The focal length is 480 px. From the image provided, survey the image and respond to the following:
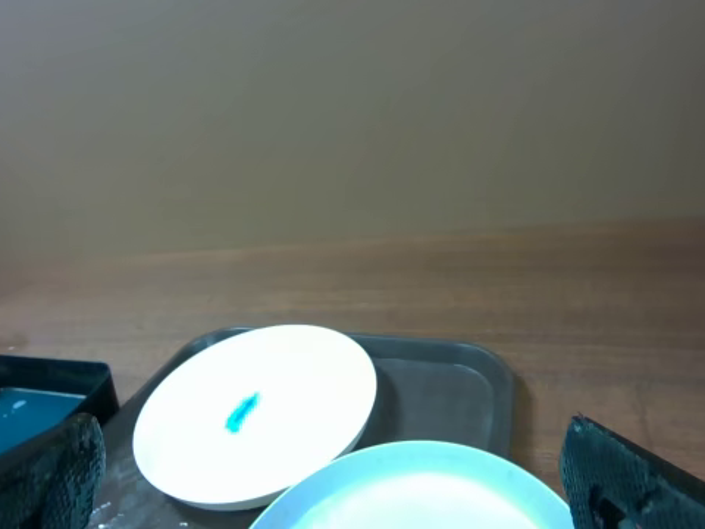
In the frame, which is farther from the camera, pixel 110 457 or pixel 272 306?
pixel 272 306

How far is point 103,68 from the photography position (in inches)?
24.21

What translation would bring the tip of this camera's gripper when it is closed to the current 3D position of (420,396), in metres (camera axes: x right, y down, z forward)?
(0.055, 0.065, 0.267)

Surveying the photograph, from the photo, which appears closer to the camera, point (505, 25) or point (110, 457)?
point (110, 457)

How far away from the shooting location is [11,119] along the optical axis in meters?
0.686

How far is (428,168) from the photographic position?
58.6cm

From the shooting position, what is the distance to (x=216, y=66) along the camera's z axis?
1.906 feet

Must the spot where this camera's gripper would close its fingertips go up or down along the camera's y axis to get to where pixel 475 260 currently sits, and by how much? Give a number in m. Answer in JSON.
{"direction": "up", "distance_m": 0.039}

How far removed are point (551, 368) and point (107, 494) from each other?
334 mm

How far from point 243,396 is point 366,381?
0.104m

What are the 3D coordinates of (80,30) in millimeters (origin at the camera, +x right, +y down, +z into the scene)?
(-353, -303, 595)

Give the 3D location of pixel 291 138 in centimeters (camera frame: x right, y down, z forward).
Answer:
(-7.8, -16.1, 60.6)

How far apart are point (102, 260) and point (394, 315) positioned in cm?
53.7

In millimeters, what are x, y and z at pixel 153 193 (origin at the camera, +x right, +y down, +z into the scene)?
(-296, -106, 693)

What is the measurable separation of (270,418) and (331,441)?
58 millimetres

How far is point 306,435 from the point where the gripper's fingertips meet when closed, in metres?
0.261

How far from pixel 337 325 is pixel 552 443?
0.225 m

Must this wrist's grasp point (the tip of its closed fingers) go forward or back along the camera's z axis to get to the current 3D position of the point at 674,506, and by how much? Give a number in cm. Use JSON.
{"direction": "back", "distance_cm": 2.8}

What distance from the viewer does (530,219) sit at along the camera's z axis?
59.0 centimetres

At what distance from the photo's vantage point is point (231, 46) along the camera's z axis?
1.854 ft

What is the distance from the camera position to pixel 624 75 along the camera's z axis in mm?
495

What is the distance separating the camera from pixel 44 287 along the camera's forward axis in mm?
696

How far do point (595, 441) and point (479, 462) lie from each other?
21.4 centimetres

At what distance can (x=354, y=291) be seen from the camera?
0.527m

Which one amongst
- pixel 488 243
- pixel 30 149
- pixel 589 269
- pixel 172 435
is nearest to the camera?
pixel 172 435

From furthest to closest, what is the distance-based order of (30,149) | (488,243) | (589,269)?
1. (30,149)
2. (488,243)
3. (589,269)
